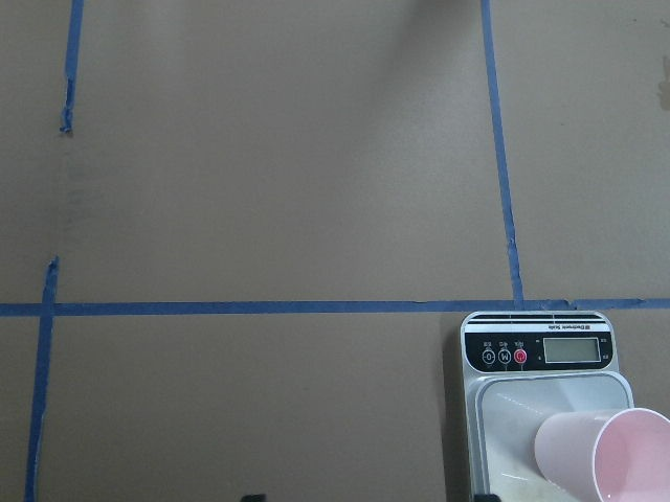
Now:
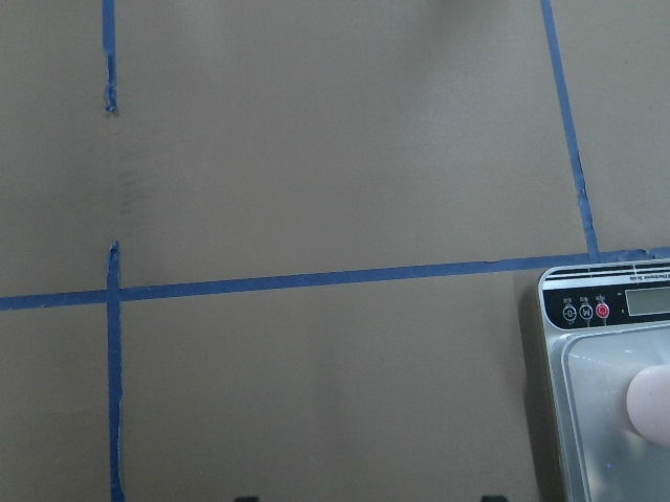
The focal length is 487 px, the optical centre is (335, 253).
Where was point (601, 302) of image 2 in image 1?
[519, 348]
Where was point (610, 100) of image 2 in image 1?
[544, 158]
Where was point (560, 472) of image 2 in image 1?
out of view
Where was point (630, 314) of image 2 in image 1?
[547, 361]
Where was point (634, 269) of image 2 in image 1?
[553, 318]
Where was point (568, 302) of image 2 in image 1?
[488, 346]
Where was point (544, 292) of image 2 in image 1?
[466, 334]
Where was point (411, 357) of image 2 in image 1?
[335, 389]
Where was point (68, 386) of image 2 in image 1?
out of view
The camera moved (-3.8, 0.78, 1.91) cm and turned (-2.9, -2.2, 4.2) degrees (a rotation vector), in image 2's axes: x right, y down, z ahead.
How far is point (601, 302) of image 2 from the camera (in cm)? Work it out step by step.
Same point in image 1: (519, 348)
Lens distortion: small
Without the rotation = (519, 348) rotated by (2.9, 2.2, -4.2) degrees = (545, 309)
Parallax in x = 545 - 601 = -56 px
Pixels from centre = 545 - 335 = 210 px
Depth = (focal length * move right - pixels from centre * move ahead) / parallax = (487 * (-3.8) - 210 * 1.91) / (-56) = (-1850.6 - 401.1) / (-56) = -2251.7 / (-56) = 40.2 cm
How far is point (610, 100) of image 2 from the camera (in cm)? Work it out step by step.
Same point in image 1: (544, 158)
Lens distortion: small
Without the rotation = (544, 158) rotated by (2.9, 2.2, -4.2) degrees = (561, 114)
Parallax in x = 561 - 610 = -49 px
Pixels from centre = 561 - 335 = 226 px
Depth = (focal length * move right - pixels from centre * move ahead) / parallax = (487 * (-3.8) - 226 * 1.91) / (-49) = (-1850.6 - 431.66) / (-49) = -2282.26 / (-49) = 46.6 cm
